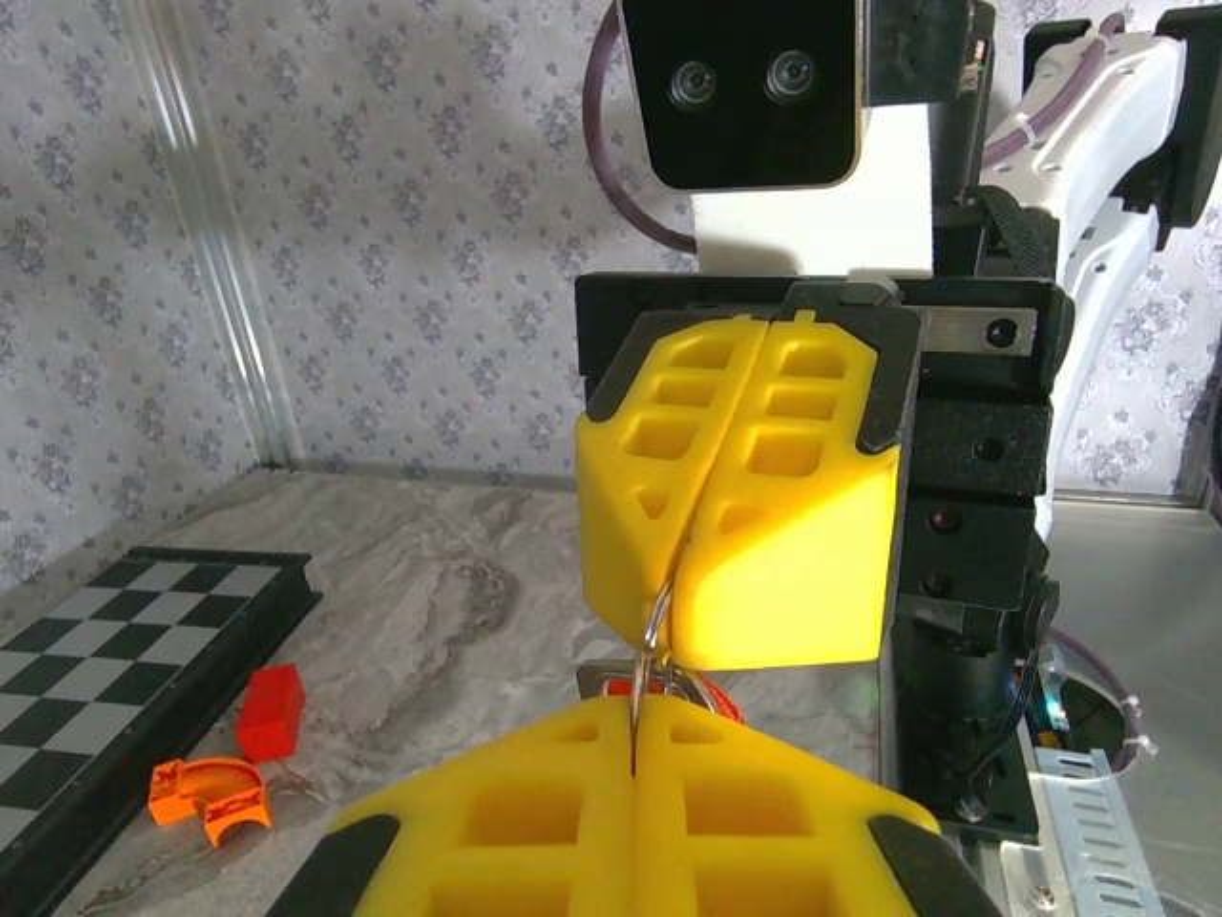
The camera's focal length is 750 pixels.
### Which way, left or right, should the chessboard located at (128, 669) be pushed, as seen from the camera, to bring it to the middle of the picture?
right

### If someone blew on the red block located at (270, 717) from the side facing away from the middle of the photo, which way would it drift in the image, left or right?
right

